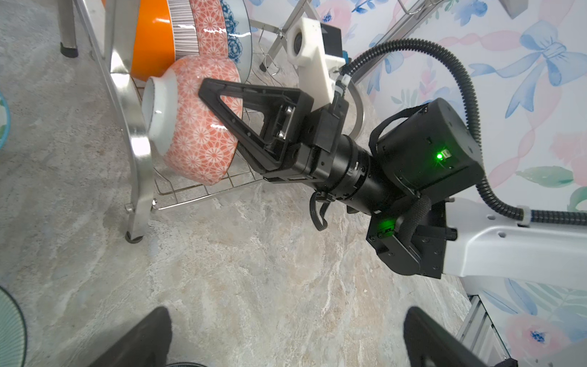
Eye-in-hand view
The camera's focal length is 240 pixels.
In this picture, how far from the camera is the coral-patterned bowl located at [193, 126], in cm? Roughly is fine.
approximately 19 cm
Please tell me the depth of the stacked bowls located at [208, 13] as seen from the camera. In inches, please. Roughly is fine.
approximately 10 in
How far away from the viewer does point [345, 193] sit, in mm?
approximately 236 mm
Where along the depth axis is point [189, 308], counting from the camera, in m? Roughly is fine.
approximately 0.26 m
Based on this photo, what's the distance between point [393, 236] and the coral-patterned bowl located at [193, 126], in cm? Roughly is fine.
approximately 20 cm
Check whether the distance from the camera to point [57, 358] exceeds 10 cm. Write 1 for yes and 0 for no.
1
